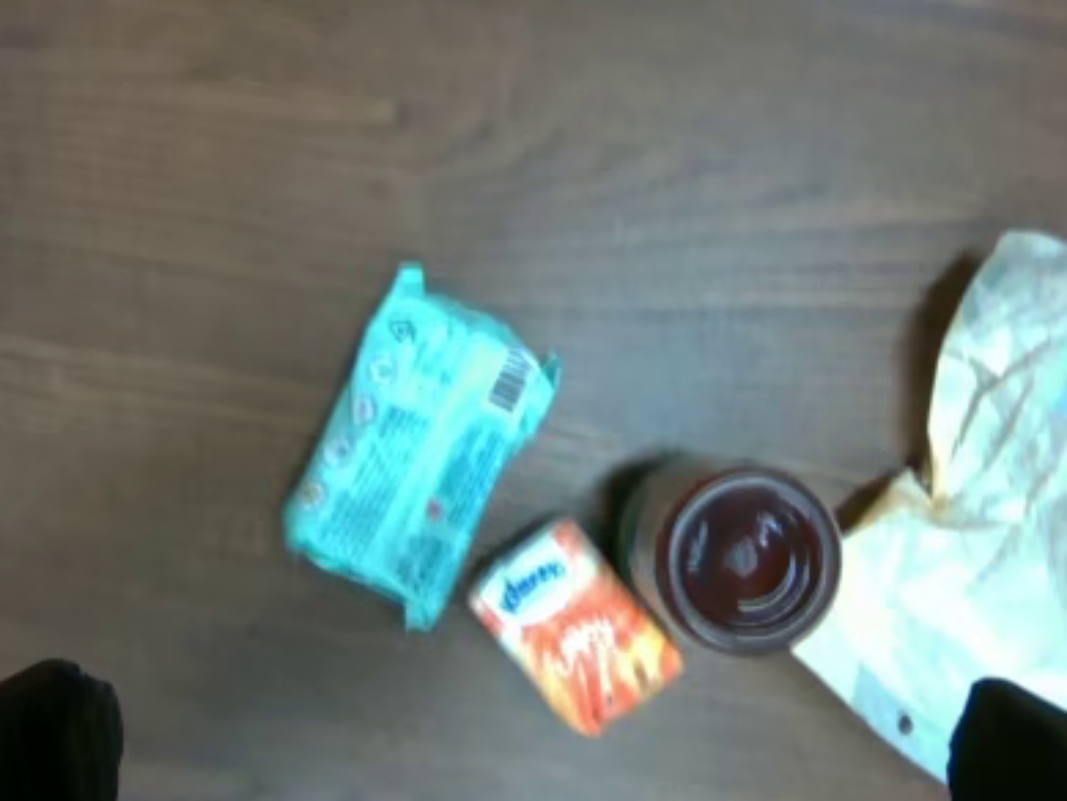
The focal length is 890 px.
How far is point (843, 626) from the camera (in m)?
0.345
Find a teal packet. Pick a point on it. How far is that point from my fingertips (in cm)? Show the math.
Where the fingertips would meet: at (518, 718), depth ≈ 9.5 cm
Teal packet: at (448, 396), depth ≈ 34.9 cm
Forward = object depth - fingertip depth = 34.9 - 9.5 = 25.4 cm
Right of the fingertips ≈ -3.0 cm
Down from the fingertips ≈ -3.6 cm
Total distance = sqrt(forward^2 + right^2 + down^2) = sqrt(25.4^2 + (-3.0)^2 + (-3.6)^2) = 25.8 cm
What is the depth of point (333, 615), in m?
0.364
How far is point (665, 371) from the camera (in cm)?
37.7
